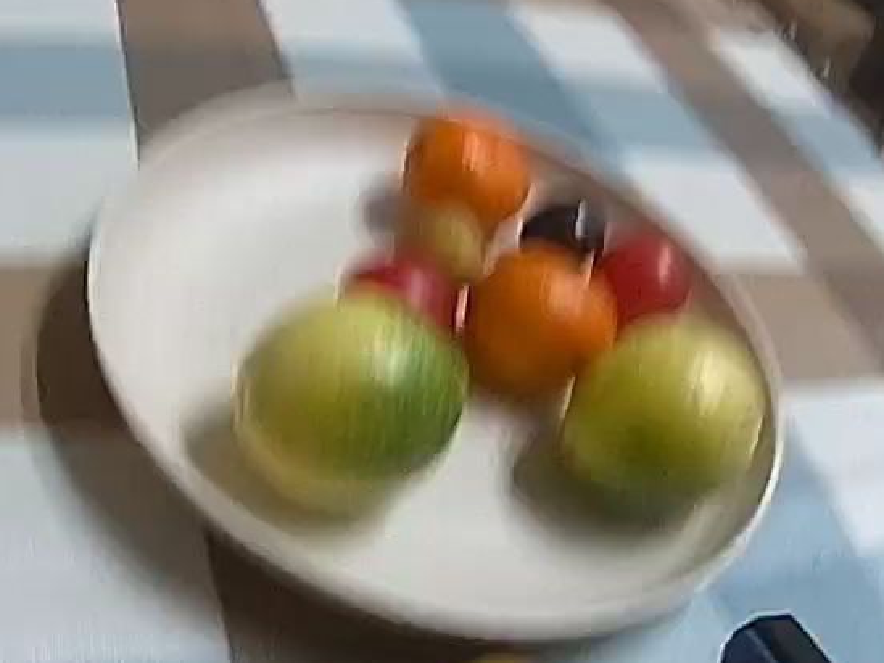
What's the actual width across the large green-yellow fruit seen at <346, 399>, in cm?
Approximately 6 centimeters
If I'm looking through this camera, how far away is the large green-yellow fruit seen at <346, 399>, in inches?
Approximately 10 inches
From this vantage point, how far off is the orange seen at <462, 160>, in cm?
Approximately 36 centimeters
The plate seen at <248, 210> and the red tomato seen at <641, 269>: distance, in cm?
Approximately 15 centimeters
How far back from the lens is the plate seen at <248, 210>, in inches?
Approximately 14 inches
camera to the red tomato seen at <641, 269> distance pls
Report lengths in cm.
Approximately 35 centimeters
